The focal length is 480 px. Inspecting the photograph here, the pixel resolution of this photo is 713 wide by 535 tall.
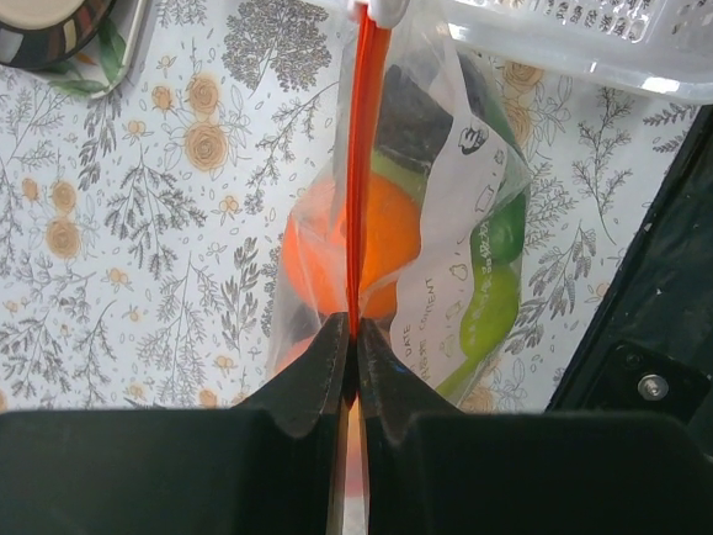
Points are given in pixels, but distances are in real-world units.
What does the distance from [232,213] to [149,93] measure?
4.87 inches

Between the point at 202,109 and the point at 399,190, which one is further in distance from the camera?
the point at 202,109

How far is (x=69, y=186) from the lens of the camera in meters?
0.447

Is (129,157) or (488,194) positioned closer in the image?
(488,194)

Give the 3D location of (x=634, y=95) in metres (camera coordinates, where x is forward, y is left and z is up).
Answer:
(0.317, -0.185, 0.114)

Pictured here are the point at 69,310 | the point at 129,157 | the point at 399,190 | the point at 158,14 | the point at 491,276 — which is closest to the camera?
the point at 399,190

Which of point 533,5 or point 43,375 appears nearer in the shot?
point 533,5

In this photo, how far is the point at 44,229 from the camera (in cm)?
46.5

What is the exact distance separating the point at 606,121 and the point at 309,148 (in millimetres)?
214

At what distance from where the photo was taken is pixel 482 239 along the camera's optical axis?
0.195 metres

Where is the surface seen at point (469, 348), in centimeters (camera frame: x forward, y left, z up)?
(21.4, -5.0, -3.6)

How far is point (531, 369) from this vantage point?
0.372 m

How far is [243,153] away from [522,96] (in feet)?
0.719

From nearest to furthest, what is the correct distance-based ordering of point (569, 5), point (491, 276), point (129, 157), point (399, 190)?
point (399, 190)
point (491, 276)
point (569, 5)
point (129, 157)

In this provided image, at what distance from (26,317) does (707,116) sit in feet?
2.026

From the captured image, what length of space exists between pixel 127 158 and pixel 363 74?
1.268 feet

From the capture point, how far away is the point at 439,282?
17.9cm

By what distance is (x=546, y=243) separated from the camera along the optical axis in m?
0.350

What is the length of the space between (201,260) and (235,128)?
119 mm

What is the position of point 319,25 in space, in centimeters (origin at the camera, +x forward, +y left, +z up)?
(35.9, 2.8, 18.1)

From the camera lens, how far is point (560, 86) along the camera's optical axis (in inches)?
12.88

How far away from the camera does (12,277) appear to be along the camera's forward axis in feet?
1.600

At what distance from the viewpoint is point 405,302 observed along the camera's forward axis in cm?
17.0
